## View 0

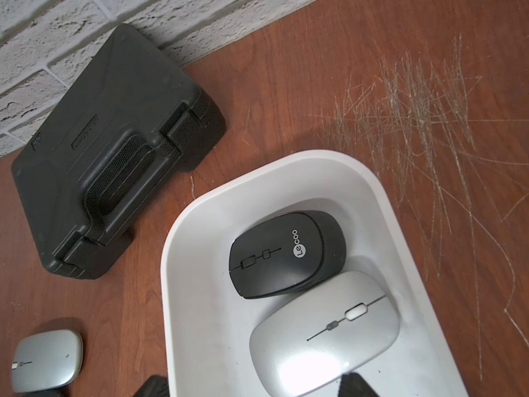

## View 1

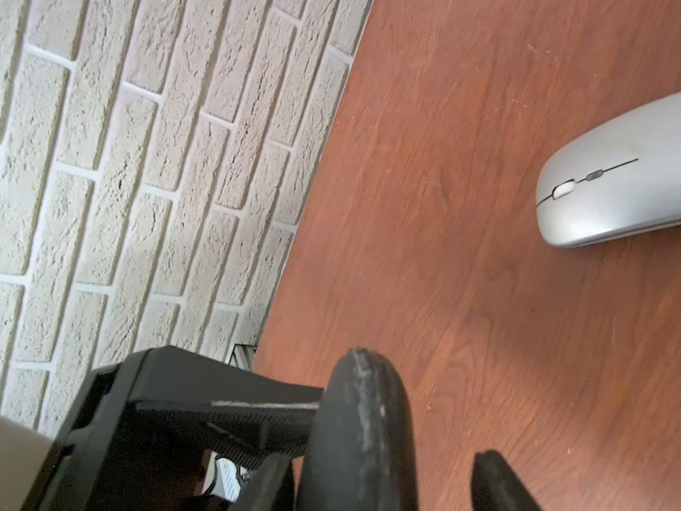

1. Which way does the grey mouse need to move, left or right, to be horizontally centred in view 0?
right
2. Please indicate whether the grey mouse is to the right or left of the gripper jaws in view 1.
right
